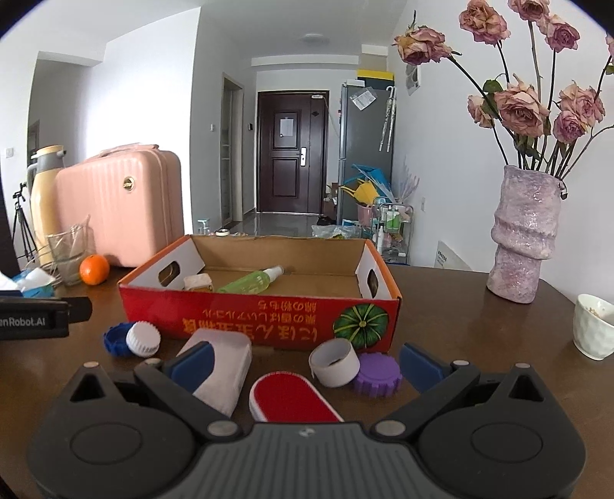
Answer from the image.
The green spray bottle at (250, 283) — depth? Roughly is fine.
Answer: 16 inches
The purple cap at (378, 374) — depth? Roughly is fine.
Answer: 10 inches
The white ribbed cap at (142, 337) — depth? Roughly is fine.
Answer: 11 inches
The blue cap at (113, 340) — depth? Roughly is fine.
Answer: 11 inches
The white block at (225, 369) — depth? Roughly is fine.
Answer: 9 inches
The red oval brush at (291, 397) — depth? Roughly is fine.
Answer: 8 inches
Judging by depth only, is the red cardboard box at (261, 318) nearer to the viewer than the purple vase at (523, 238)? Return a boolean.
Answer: true
